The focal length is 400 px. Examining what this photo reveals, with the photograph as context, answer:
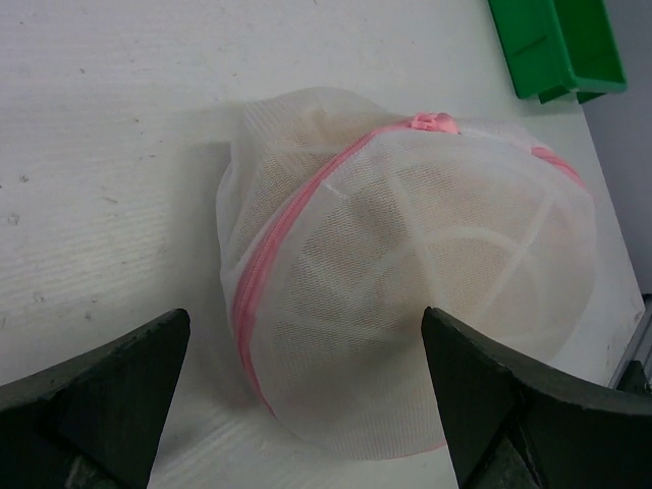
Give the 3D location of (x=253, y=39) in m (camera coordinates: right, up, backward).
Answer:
(-0.047, 0.123, -0.233)

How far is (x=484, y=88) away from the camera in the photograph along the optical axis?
1.348 ft

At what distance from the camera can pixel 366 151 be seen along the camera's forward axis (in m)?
0.137

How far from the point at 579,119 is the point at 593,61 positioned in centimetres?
8.7

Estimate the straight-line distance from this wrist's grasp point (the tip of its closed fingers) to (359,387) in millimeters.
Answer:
36

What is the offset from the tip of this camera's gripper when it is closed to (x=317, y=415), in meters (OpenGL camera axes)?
(0.002, -0.043, -0.010)

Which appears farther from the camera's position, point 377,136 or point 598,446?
point 377,136

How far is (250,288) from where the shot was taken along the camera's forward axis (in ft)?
0.454

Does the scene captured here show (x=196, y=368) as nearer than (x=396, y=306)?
No

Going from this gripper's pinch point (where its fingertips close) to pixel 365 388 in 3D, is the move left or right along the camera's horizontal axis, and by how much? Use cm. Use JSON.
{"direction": "right", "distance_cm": 2.1}

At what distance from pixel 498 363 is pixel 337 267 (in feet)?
0.208

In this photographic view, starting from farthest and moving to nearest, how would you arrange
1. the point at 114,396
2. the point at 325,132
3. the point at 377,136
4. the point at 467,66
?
the point at 467,66
the point at 325,132
the point at 377,136
the point at 114,396

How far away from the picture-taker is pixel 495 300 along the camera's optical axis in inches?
6.19

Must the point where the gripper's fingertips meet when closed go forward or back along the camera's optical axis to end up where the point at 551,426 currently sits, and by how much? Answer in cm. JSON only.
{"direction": "back", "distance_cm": 8.2}

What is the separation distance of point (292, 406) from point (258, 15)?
0.727 ft

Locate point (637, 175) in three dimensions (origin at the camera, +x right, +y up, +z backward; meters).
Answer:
(0.486, 0.115, -0.625)

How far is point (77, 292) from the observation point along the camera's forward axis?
6.09 inches

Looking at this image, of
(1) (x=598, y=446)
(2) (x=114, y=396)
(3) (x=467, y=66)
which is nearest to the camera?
(1) (x=598, y=446)

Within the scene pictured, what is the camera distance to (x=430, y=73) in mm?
350

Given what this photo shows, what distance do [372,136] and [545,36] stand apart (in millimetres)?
396

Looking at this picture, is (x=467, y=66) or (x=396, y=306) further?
(x=467, y=66)

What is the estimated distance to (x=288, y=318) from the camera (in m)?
0.141

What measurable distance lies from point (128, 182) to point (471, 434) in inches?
6.48

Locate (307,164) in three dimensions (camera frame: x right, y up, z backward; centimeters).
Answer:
(-1.0, 3.2, -15.3)

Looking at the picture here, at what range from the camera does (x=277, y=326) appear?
5.57 inches

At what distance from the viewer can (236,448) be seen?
0.598 ft

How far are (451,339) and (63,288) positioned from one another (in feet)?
0.472
